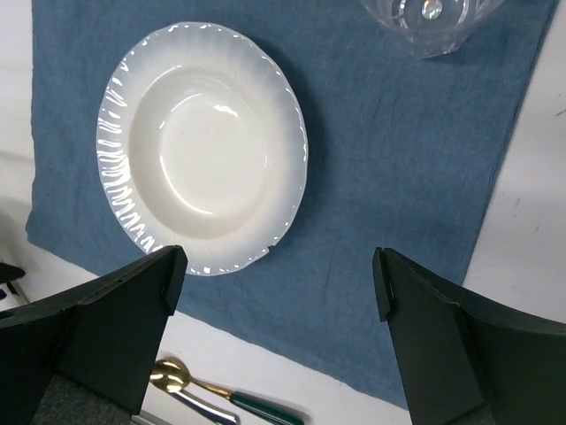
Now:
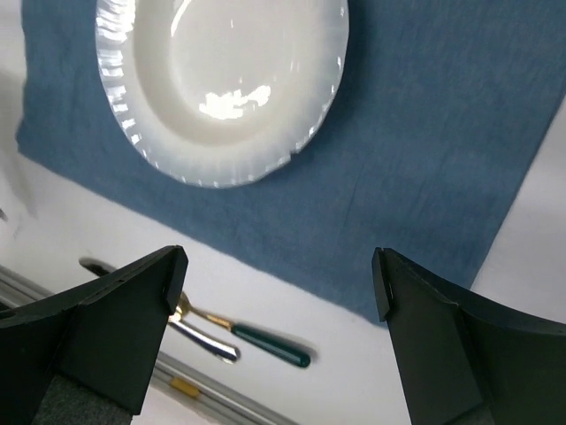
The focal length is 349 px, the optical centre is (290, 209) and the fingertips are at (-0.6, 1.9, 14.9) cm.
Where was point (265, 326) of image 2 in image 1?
[261, 394]
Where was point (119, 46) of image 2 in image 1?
[117, 148]
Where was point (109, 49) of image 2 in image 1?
[108, 151]
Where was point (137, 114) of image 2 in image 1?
[133, 209]
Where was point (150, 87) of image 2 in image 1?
[144, 183]
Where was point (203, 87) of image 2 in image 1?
[190, 185]
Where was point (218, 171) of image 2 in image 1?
[208, 259]
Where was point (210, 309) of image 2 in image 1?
[209, 379]
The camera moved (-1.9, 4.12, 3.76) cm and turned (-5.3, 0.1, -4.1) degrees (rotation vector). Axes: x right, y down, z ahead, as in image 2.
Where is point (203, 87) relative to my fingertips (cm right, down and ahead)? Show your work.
Same point in image 1: (190, 185)
Lens distortion: small
Corrected for the turn = (190, 185) rotated by (5.3, -0.1, 4.1) degrees = (191, 145)
Shift in y = 145 - 87 = 58 px
Pixels from centre = 145 - 209 = -64 px
Depth = (focal length * move down - pixels from centre * move ahead) / shift = (349 * 4.12 - (-64) * 3.76) / 58 = (1437.88 - (-240.64)) / 58 = 1678.52 / 58 = 28.9 cm
Right of the camera ~ -7.3 cm
Down from the camera ~ -10.3 cm
From the fingertips = (right, down, depth) - fingertips = (-7.3, -10.3, 28.9) - (-0.6, 1.9, 14.9) = (-6.7, -12.2, 14.0) cm
Would the fingertips close on that exact spot? no
